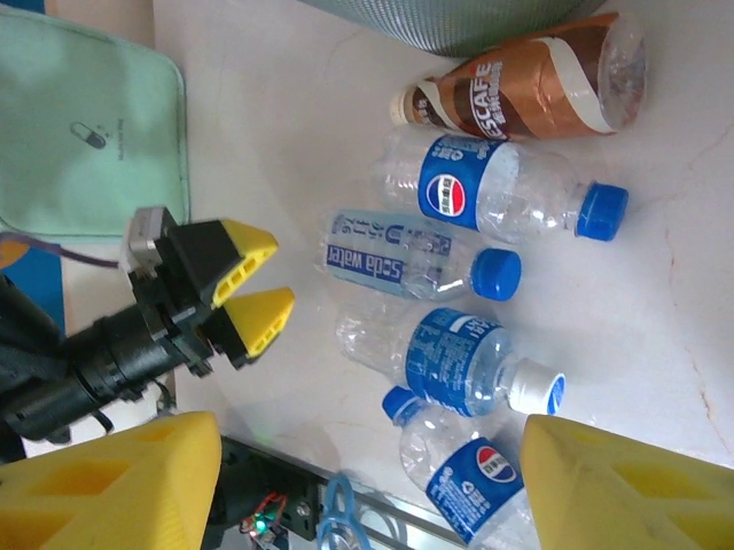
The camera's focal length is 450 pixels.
Which way should the gripper drift, right or left, to steer clear of the brown-sleeved bottle located at (516, 86)? Return JSON. Answer: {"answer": "left"}
If fog creeps into the image from the bottom edge, which of the Pepsi bottle located at (493, 189) or the white-capped bottle located at (447, 355) is swallowed first? Return JSON. Answer: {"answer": "the white-capped bottle"}
Treated as a south-up map, would the brown-sleeved bottle located at (516, 86) lie to the north of the Pepsi bottle located at (493, 189)? Return JSON. Answer: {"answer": "no"}
